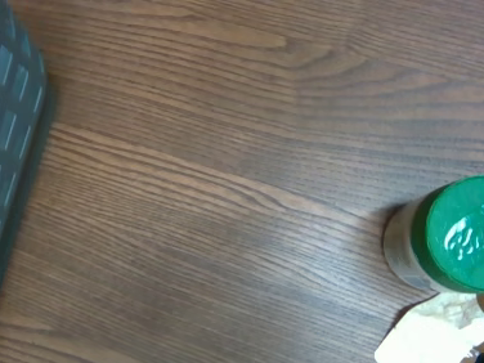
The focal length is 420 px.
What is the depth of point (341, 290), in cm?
31.3
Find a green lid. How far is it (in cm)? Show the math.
Position in the image: (480, 227)
Edges: (480, 176), (480, 291)
Size in pixels = 291 - 176 = 115 px
Actual size ~ 6.3 cm
Depth = focal length * actual size / size in pixels = 420 * 6.3 / 115 = 23.0 cm
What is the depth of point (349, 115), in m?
0.328
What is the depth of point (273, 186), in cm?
32.7
